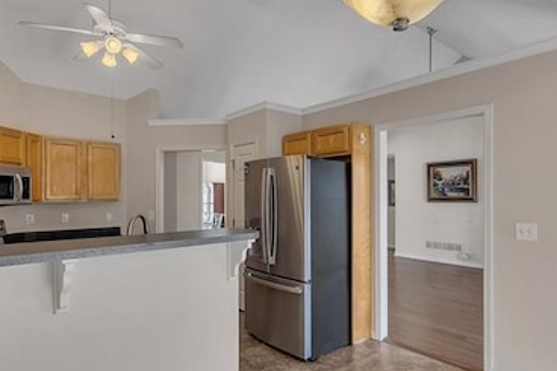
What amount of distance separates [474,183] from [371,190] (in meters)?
3.90

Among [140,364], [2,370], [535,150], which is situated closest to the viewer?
[2,370]

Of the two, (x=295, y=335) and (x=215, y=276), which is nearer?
(x=215, y=276)

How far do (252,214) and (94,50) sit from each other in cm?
189

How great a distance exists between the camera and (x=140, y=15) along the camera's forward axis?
3.89 m

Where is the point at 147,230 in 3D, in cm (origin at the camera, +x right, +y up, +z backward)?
(-174, -61, -509)

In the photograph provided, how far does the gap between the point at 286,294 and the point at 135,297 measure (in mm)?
1644

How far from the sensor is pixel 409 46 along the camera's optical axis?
21.0 feet

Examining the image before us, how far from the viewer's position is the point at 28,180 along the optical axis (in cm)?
411

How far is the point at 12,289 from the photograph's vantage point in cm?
157

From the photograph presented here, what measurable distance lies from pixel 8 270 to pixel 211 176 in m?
9.43

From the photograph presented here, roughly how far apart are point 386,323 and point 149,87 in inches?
160

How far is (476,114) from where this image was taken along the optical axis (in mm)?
2869

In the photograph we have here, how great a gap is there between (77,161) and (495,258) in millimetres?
4564

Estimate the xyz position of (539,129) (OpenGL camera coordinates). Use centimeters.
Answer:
(177, 38, -252)

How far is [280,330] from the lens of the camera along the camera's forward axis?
3351mm

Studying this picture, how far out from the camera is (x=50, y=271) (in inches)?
64.7

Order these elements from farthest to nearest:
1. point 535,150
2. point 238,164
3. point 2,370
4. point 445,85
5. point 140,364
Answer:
1. point 238,164
2. point 445,85
3. point 535,150
4. point 140,364
5. point 2,370

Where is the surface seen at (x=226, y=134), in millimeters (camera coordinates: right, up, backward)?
(-658, 652, -4825)

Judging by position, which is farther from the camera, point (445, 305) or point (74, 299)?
point (445, 305)

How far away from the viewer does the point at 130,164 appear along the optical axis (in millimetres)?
5200

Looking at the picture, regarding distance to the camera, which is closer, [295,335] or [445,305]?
[295,335]

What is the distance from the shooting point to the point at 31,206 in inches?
177
